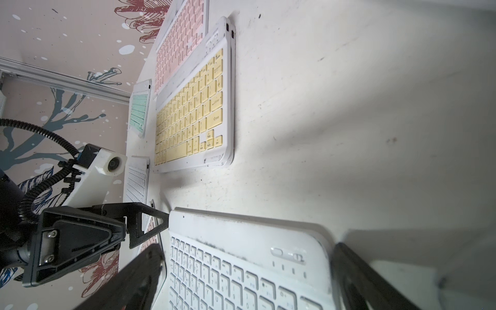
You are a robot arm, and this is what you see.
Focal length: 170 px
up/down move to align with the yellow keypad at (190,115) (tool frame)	25mm up.
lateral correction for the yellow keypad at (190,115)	Left.
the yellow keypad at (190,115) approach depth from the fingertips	171mm.
